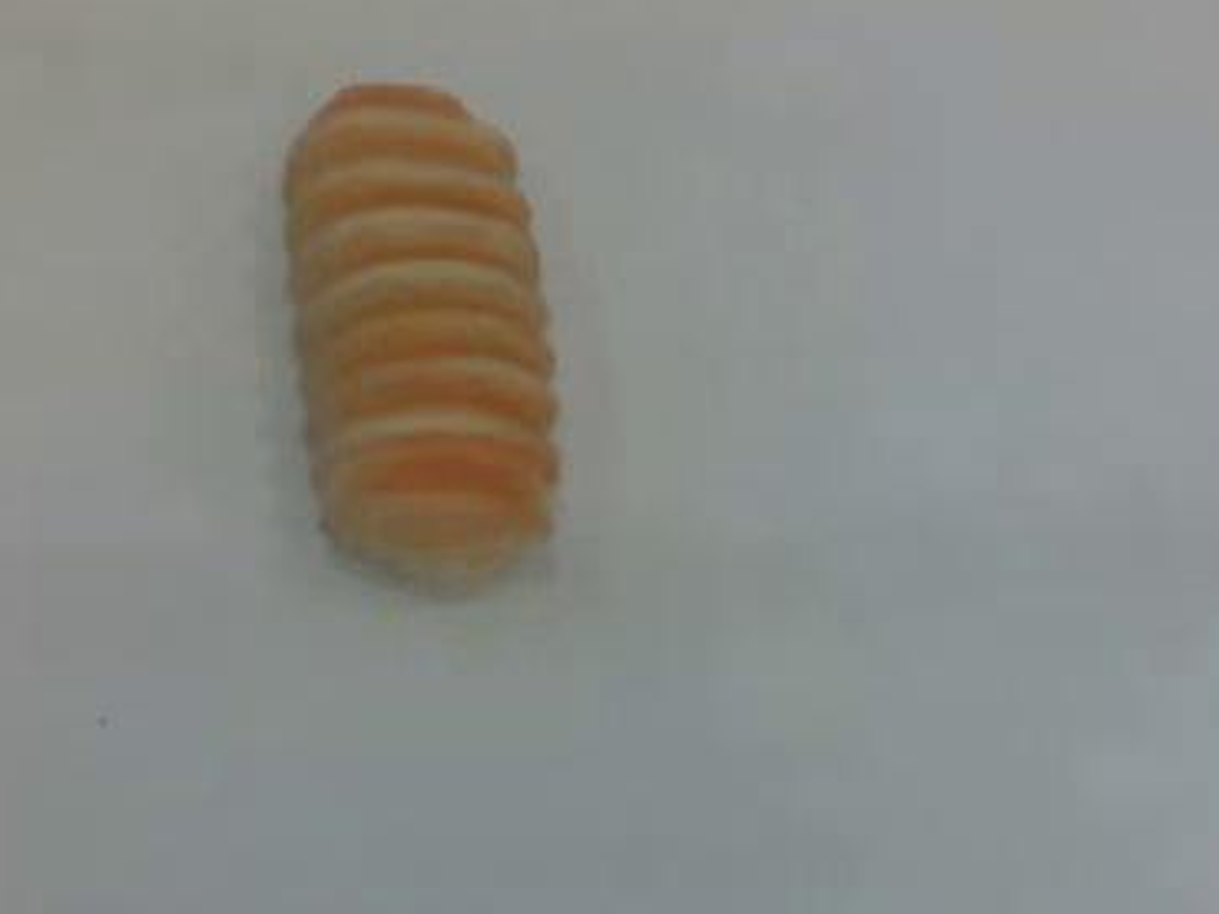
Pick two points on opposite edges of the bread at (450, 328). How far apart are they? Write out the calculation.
Actual size ≈ 6.3 cm
Endpoints: (300, 349), (546, 316)
Size in pixels = √((546 - 300)² + (349 - 316)²) = 248 px
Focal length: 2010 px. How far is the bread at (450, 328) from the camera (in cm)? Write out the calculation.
Distance = focal length × actual size / size in pixels = 2010 × 6.3 / 248 = 51.1 cm
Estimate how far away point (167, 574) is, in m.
0.502
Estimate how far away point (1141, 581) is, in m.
0.511
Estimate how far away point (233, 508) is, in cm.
51.2
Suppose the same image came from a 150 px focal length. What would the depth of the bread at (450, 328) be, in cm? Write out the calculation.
Distance = focal length × actual size / size in pixels = 150 × 6.3 / 248 = 3.8 cm
